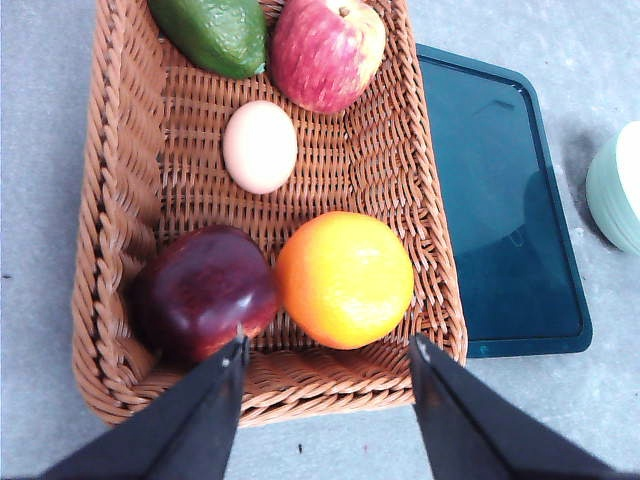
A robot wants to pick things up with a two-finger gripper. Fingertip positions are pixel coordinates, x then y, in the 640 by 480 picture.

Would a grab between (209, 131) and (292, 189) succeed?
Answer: Yes

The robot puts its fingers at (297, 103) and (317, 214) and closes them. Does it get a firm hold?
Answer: No

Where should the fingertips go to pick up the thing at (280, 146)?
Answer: [[201, 157], [298, 160]]

